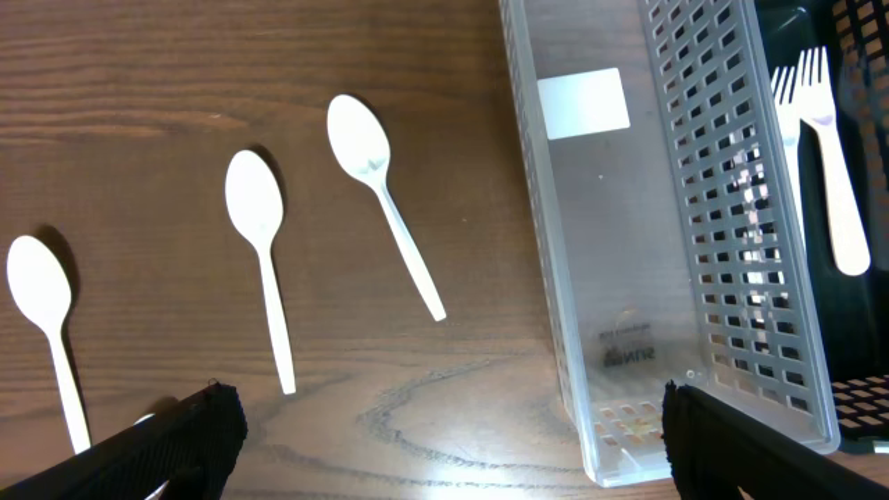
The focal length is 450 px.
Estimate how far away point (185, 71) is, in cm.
32.6
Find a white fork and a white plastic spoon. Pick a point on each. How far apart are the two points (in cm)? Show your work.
White fork: at (813, 97), depth ≈ 31.3 cm
White plastic spoon: at (254, 202), depth ≈ 31.2 cm
Gap in the image plane ≈ 39.7 cm
Depth gap = 31.3 - 31.2 = 0.1 cm
Distance = sqrt(gap in the image plane^2 + depth gap^2) = sqrt(39.7^2 + 0.1^2) = 39.7 cm
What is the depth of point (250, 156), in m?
0.312
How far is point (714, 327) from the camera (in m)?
0.299
